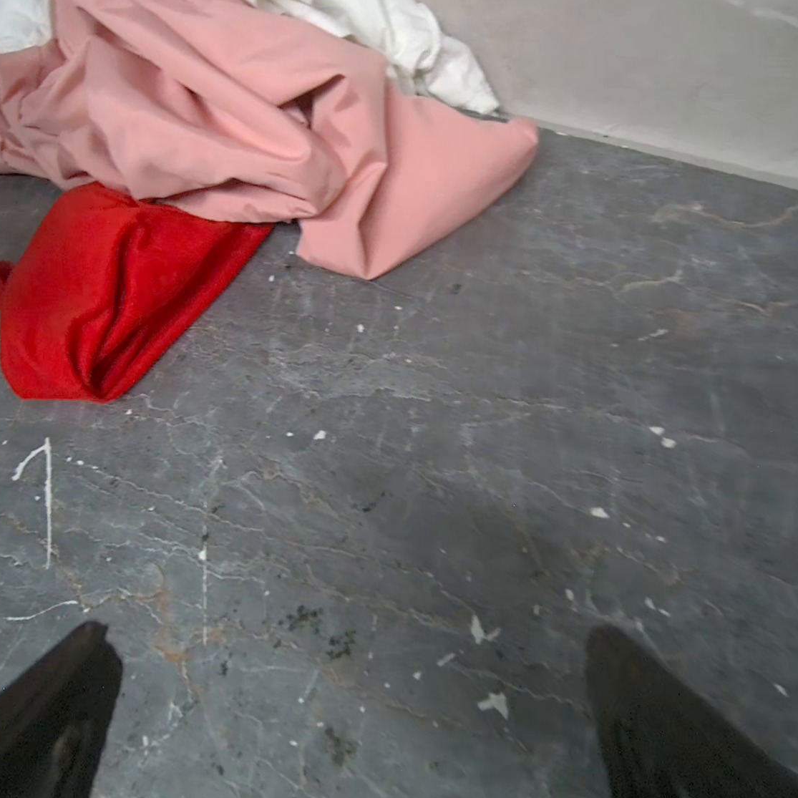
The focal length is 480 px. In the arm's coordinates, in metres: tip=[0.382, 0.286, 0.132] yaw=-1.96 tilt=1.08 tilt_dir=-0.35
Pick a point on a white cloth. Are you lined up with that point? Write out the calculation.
White cloth: pixel (362, 7)
Where the gripper would land, going straight down: (370, 690)
Offset right in the picture ≈ 0.012 m
Offset up in the picture ≈ 0.418 m
Picture right, in the arm's axes = (cos(yaw), sin(yaw)) = (cos(-1.96), sin(-1.96)) = (-0.379, -0.925)
Picture up, in the arm's axes = (-sin(yaw), cos(yaw)) = (0.925, -0.379)
Move = offset right * picture right + offset up * picture up = 0.012 * (-0.379, -0.925) + 0.418 * (0.925, -0.379) = (0.382, -0.170) m
Target = tip + move = (0.382, 0.286) + (0.382, -0.170) = (0.764, 0.116) m
Length of the move = sqrt(0.382^2 + (-0.170)^2) = 0.418 m
Lined up (within 0.02 m)? 0.418 >= 0.02, so no
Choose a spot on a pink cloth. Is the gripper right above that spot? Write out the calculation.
Pink cloth: pixel (190, 99)
Where the gripper would land, going straight down: (370, 690)
Offset right in the picture ≈ -0.088 m
Offset up in the picture ≈ 0.263 m
Picture right, in the arm's axes = (cos(yaw), sin(yaw)) = (cos(-1.96), sin(-1.96)) = (-0.379, -0.925)
Picture up, in the arm's axes = (-sin(yaw), cos(yaw)) = (0.925, -0.379)
Move = offset right * picture right + offset up * picture up = -0.088 * (-0.379, -0.925) + 0.263 * (0.925, -0.379) = (0.277, -0.018) m
Target = tip + move = (0.382, 0.286) + (0.277, -0.018) = (0.659, 0.268) m
Length of the move = sqrt(0.277^2 + (-0.018)^2) = 0.278 m
Lined up (within 0.02 m)? 0.278 >= 0.02, so no
